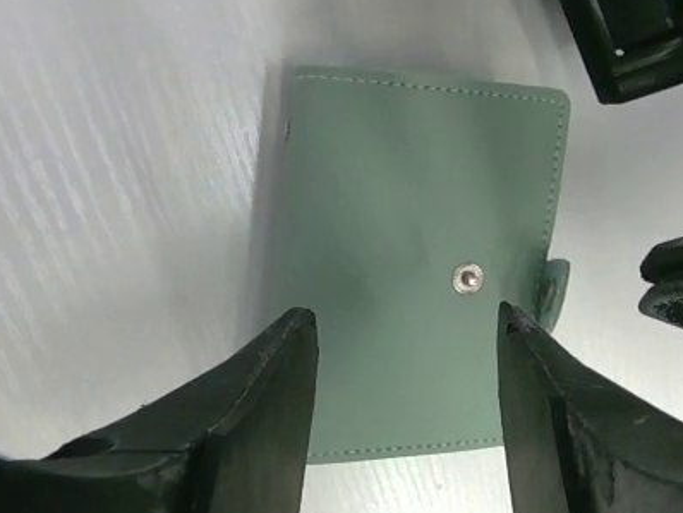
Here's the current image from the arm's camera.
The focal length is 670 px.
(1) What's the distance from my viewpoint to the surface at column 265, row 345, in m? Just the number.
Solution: 0.119
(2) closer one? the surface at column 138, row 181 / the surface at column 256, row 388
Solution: surface at column 256, row 388
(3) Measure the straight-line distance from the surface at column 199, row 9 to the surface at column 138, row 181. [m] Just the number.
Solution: 0.045
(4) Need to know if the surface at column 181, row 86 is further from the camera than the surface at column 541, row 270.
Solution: no
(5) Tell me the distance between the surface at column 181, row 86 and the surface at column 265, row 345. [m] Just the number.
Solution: 0.079
